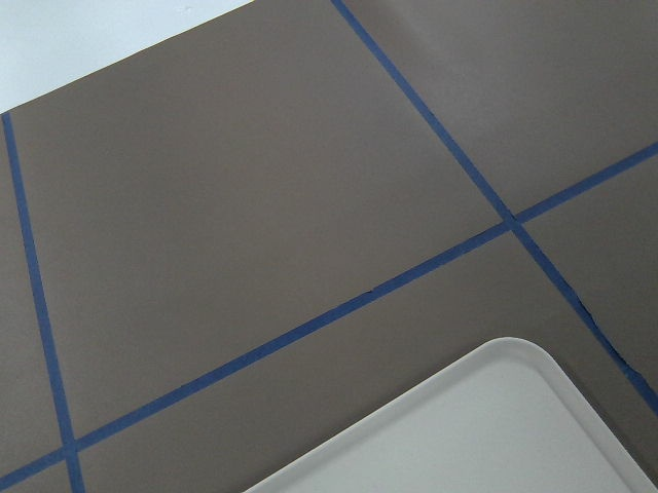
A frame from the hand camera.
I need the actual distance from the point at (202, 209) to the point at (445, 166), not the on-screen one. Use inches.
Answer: 9.1 inches
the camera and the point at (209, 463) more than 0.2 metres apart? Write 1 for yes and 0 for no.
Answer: 1
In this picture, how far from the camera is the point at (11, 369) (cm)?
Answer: 40.7 centimetres
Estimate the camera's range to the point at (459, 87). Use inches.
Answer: 18.6 inches
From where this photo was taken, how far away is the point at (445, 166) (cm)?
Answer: 43.6 centimetres
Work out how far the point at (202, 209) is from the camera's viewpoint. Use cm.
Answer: 45.2 centimetres
